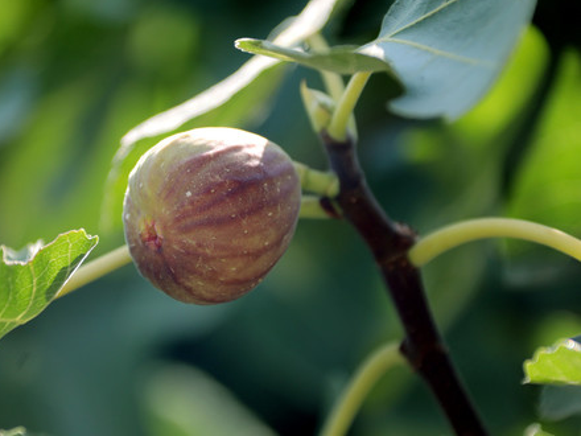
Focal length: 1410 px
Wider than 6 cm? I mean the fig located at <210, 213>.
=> no
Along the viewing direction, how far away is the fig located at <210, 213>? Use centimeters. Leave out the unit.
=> 33.7
